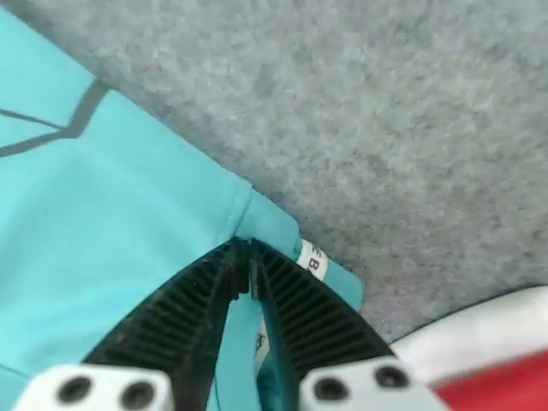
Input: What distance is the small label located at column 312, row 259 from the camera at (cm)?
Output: 12.6 centimeters.
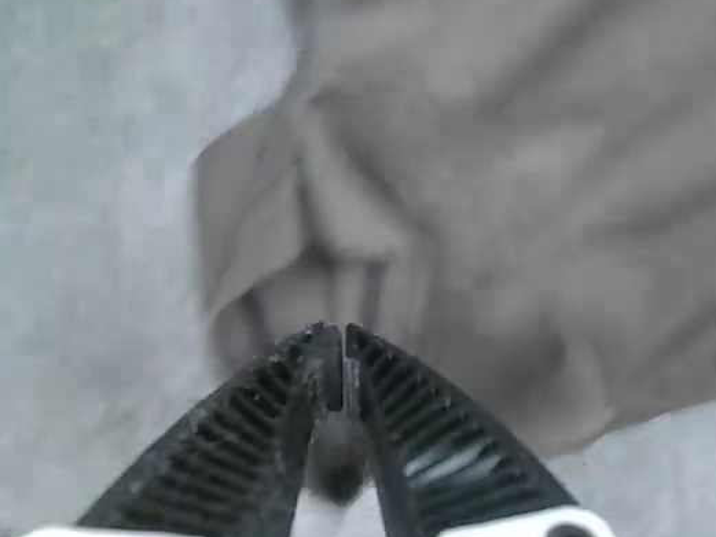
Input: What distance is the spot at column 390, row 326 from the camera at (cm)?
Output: 16.5 centimeters.
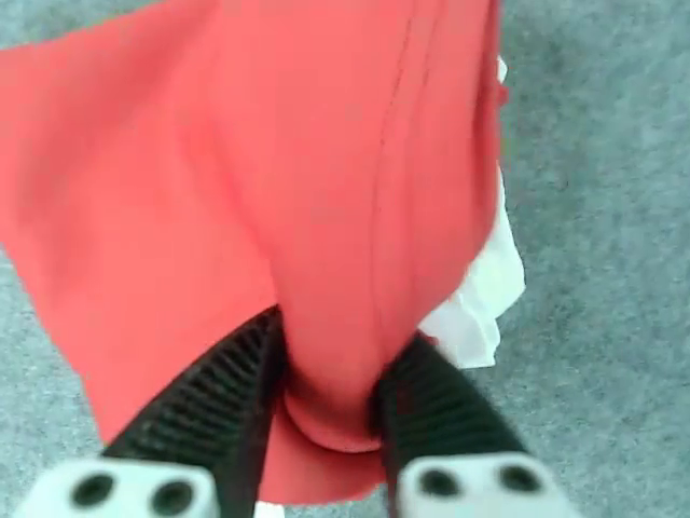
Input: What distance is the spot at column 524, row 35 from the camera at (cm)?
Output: 17.2 centimeters.
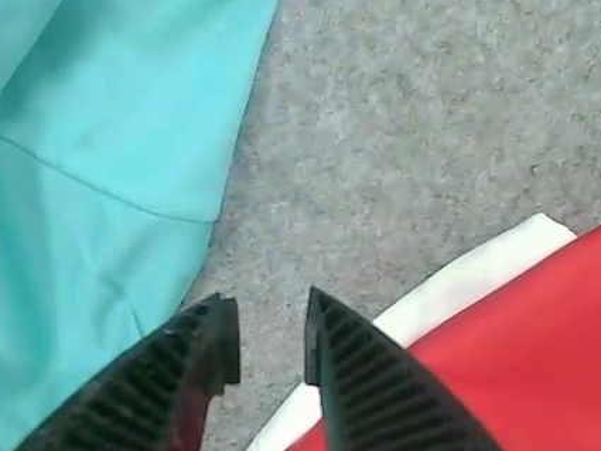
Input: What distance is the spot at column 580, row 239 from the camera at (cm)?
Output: 21.5 centimeters.
